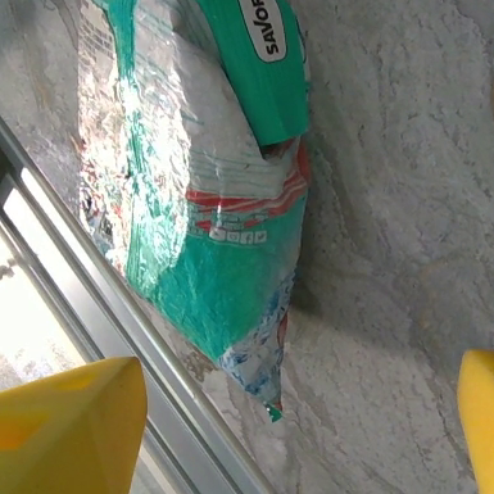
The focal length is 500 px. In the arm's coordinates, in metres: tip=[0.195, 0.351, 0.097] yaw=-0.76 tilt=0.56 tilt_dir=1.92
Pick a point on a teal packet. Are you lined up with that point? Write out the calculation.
Teal packet: pixel (193, 175)
Going straight down, the gripper lands at: (424, 250)
Offset right in the image ≈ -0.046 m
Offset up in the image ≈ 0.031 m
Image right, in the arm's axes = (cos(yaw), sin(yaw)) = (cos(-0.76), sin(-0.76)) = (0.725, -0.689)
Image up, in the arm's axes = (-sin(yaw), cos(yaw)) = (0.689, 0.725)
Move = offset right · image right + offset up · image up = -0.046 · (0.725, -0.689) + 0.031 · (0.689, 0.725) = (-0.012, 0.054) m
New position = tip + move = (0.195, 0.351) + (-0.012, 0.054) = (0.183, 0.405) m
Length of the move = √((-0.012)² + 0.054²) = 0.055 m
Lined up (within 0.02 m)? 0.055 ≥ 0.02, so no
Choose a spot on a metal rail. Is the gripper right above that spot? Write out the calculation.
Metal rail: pixel (51, 264)
Going straight down, the gripper lands at: (424, 250)
Offset right in the image ≈ -0.205 m
Offset up in the image ≈ -0.040 m
Image right, in the arm's axes = (cos(yaw), sin(yaw)) = (cos(-0.76), sin(-0.76)) = (0.725, -0.689)
Image up, in the arm's axes = (-sin(yaw), cos(yaw)) = (0.689, 0.725)
Move = offset right · image right + offset up · image up = -0.205 · (0.725, -0.689) + (-0.040) · (0.689, 0.725) = (-0.176, 0.112) m
New position = tip + move = (0.195, 0.351) + (-0.176, 0.112) = (0.019, 0.463) m
Length of the move = √((-0.176)² + 0.112²) = 0.209 m
Lined up (within 0.02 m)? 0.209 ≥ 0.02, so no
